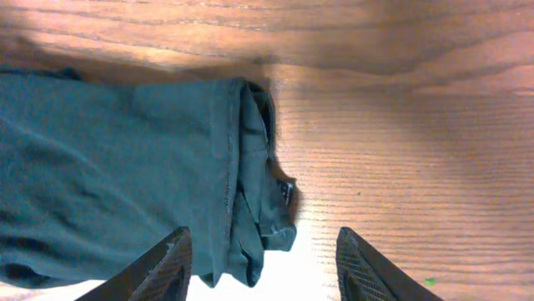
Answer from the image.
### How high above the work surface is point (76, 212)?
Its height is 1.7 inches.

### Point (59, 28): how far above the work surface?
Its height is 0.0 inches.

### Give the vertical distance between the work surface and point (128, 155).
Its height is 1.7 inches.

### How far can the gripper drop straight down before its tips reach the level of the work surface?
The drop is 4.9 inches.

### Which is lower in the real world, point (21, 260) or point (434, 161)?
Point (434, 161) is lower.

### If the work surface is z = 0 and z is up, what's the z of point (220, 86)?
It's 1.9 inches up.

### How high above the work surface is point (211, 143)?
Its height is 1.7 inches.

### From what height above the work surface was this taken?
It's 8.6 inches up.

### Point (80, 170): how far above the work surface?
Its height is 1.7 inches.

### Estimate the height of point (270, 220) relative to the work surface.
Its height is 1.0 inches.

